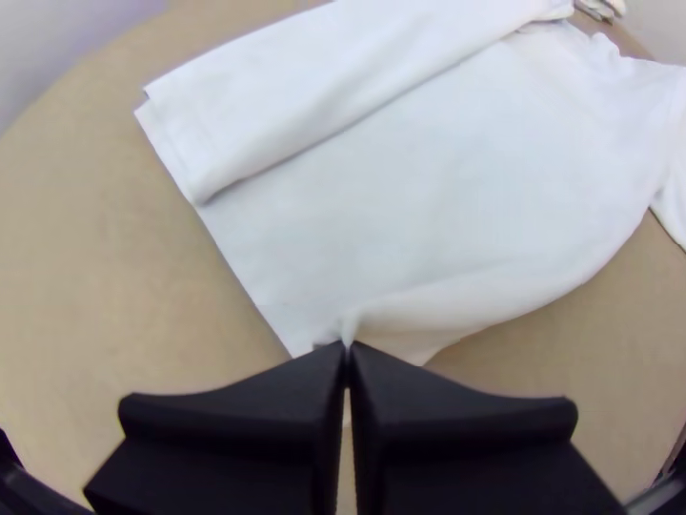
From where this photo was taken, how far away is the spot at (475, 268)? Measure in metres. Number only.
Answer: 0.196
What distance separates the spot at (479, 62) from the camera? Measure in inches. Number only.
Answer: 10.3
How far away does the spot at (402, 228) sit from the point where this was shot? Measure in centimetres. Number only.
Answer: 20.2
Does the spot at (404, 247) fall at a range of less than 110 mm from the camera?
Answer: no
